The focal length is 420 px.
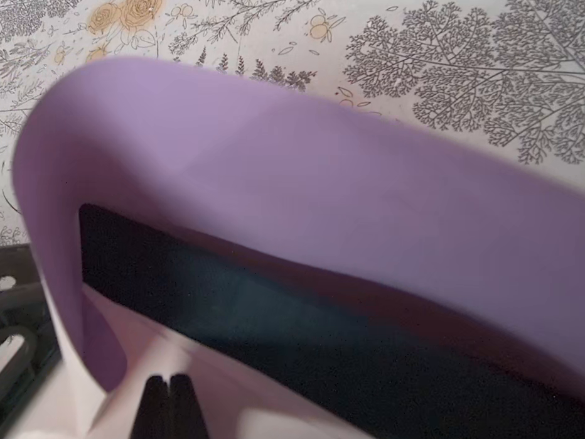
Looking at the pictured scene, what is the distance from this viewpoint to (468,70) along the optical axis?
24.0 centimetres

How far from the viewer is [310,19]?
0.886 ft

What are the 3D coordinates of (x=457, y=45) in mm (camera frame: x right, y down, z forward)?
(82, -87, 245)

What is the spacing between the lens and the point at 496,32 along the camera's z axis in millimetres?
242

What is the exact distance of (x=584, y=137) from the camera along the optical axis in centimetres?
22.2

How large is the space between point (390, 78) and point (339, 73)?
0.03 m

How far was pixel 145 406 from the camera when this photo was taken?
8.2 cm

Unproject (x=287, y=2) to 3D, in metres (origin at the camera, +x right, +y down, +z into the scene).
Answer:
(-0.004, -0.135, 0.278)

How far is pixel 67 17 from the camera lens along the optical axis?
1.099 ft

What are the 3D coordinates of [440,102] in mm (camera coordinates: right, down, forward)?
(71, -58, 239)

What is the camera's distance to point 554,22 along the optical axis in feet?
0.78

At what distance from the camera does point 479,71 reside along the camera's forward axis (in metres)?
0.24

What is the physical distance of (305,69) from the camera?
10.33 inches
